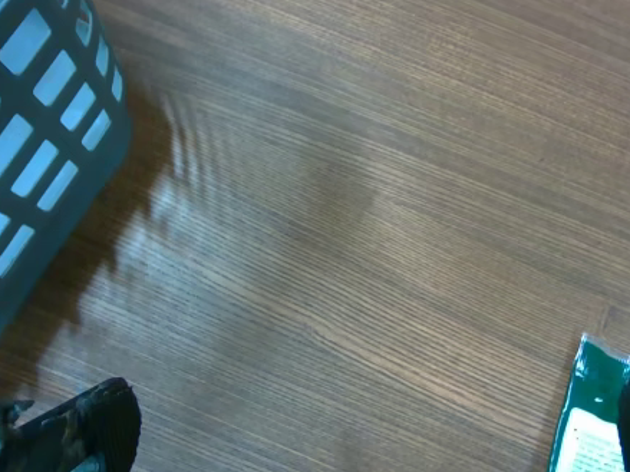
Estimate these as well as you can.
The basket near (x=25, y=116) sits 18.8 centimetres from the gripper's fingertips.
